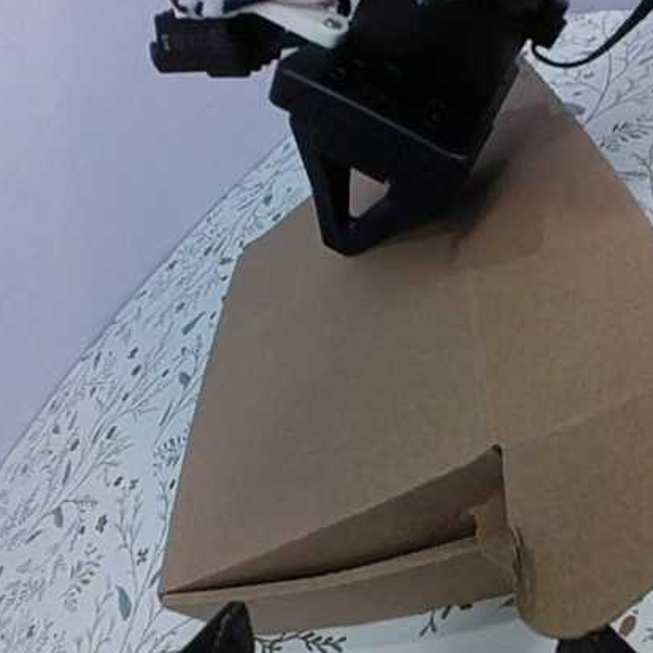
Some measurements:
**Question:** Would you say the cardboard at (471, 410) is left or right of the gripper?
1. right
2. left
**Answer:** 1

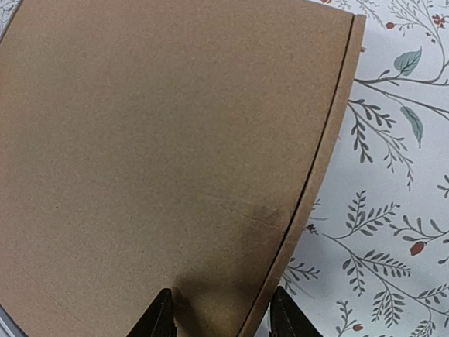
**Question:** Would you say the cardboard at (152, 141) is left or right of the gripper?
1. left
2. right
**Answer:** 1

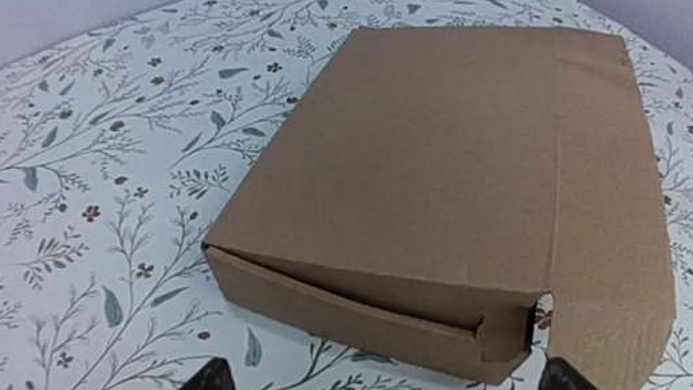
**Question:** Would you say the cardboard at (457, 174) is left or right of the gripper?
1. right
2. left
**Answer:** 1

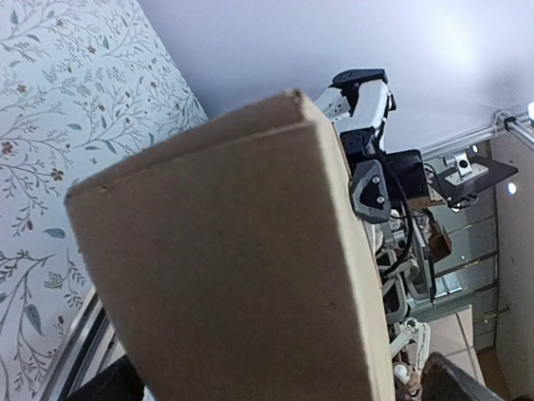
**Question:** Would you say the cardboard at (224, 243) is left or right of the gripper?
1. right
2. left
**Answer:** 2

